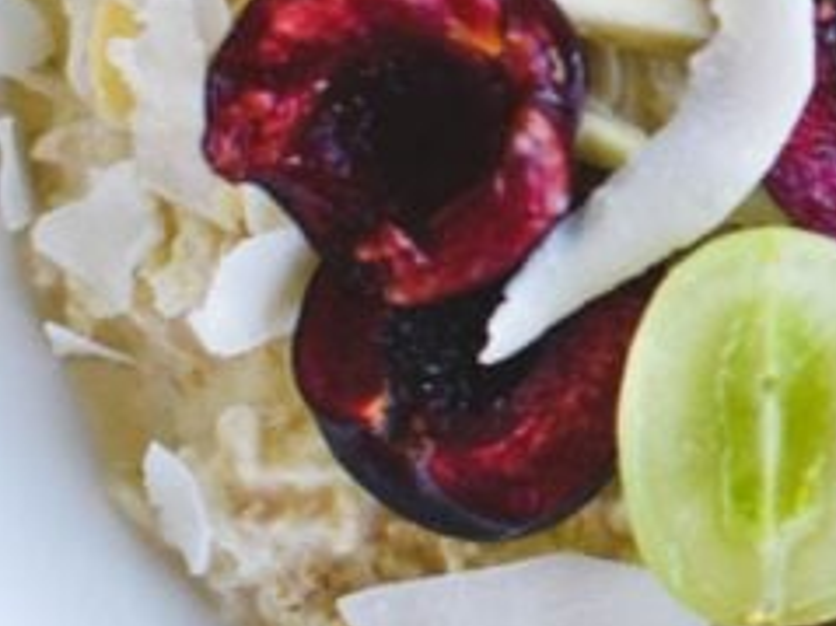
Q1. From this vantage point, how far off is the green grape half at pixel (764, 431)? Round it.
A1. Approx. 30 centimeters

